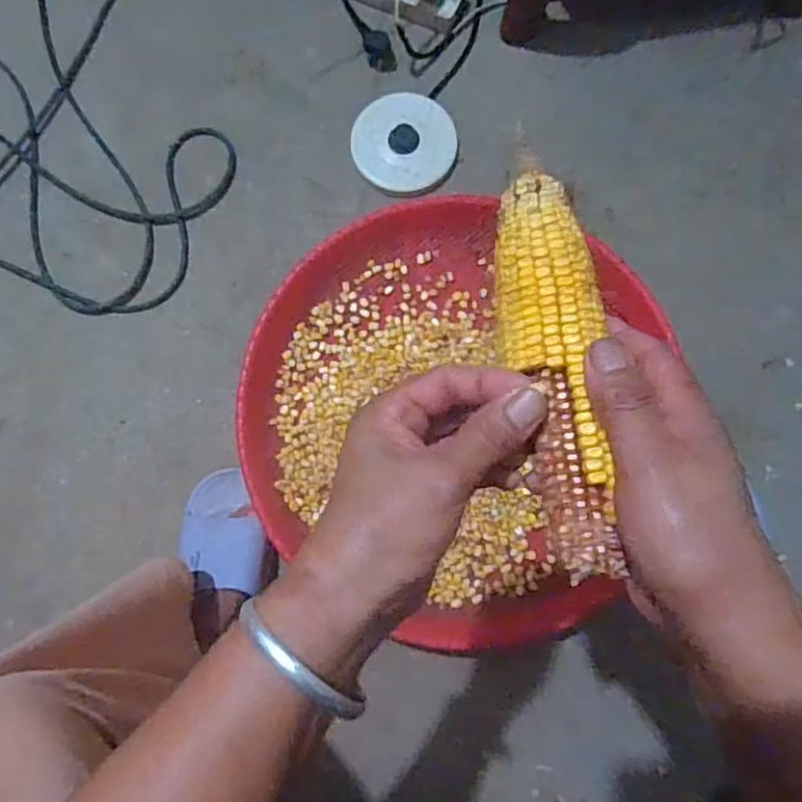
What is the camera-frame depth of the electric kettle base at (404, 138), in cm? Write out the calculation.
Edges: (350, 144), (459, 144)
Actual size across the view ≈ 12.9 cm
Size in the image = 459 − 350 = 109 px
Focal length ≈ 650 px
Depth = focal length × actual size ÷ size in the image = 650 × 12.9 ÷ 109 = 76.9 cm
